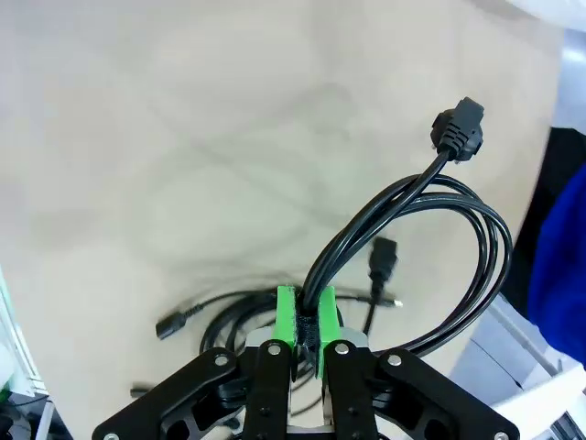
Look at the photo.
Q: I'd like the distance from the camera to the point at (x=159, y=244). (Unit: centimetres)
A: 26.7
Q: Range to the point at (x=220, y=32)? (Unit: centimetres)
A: 21.0
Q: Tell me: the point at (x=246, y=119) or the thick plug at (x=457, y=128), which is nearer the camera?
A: thick plug at (x=457, y=128)
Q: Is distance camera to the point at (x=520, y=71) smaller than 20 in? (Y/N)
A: Y.
